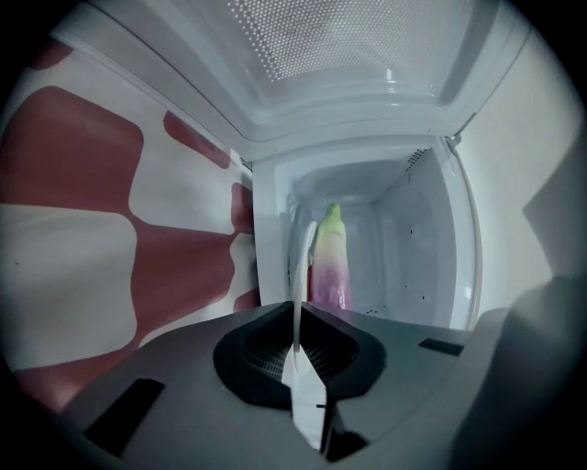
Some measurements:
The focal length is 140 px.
Operator: For this image, determine the depth of pixel column 272, row 292. (in millimetres) Return JSON.
Robot: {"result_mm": 148}
Operator: What's the distance from my viewpoint to pixel column 320, row 282? (in millimetres) Return JSON.
Robot: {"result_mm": 127}
Operator: distance camera pixel column 353, row 139
(in millimetres) Return JSON.
Robot: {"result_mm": 119}
Operator: Next, the distance between pixel column 273, row 176 and pixel column 320, row 282. (in millimetres) Return JSON.
Robot: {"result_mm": 125}
Operator: Can you tell how far pixel column 290, row 108 is from the camera? (in millimetres) Return JSON.
Robot: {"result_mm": 89}
